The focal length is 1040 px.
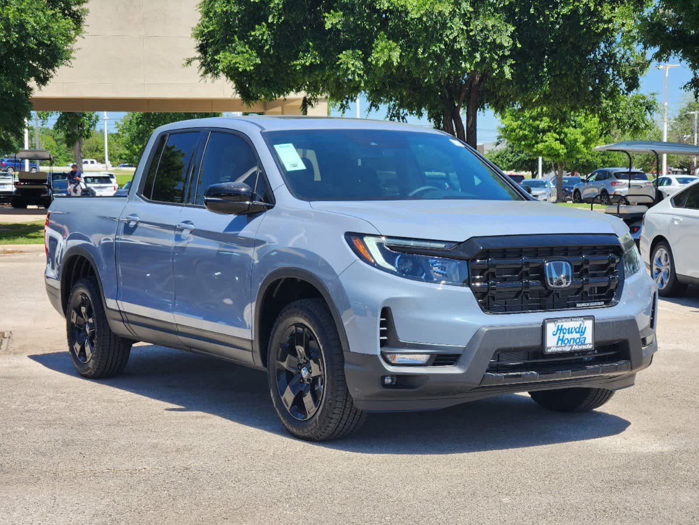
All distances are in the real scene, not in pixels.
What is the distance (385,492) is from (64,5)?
25221 mm

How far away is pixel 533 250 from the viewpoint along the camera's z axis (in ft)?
18.6

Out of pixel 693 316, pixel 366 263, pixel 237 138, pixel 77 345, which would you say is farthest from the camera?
pixel 693 316

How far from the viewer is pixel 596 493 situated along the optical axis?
5.00 meters

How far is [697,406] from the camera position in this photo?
7105 millimetres

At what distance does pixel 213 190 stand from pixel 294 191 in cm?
49

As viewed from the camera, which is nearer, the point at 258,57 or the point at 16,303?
the point at 16,303

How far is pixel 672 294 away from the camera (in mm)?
13391

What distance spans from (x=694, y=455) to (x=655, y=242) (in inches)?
326

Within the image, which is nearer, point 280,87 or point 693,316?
point 693,316

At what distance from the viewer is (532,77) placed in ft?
88.6

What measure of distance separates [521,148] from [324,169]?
66096mm

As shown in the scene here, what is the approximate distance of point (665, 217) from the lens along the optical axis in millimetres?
13398

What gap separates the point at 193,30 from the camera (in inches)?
1304

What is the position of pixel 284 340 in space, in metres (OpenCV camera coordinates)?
(-0.38, 0.45, 6.08)

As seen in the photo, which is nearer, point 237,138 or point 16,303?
point 237,138

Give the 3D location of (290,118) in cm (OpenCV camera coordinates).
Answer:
(-41, -100, 722)

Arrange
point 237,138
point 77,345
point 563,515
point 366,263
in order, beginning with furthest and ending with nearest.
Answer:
point 77,345 → point 237,138 → point 366,263 → point 563,515

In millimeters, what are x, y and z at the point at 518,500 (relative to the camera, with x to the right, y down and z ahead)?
(795, 1119, 4887)

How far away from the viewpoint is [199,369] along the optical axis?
28.8 ft

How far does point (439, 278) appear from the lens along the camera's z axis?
18.0 ft

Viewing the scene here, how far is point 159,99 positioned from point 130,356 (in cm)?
3344

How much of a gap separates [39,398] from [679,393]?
4.59 m
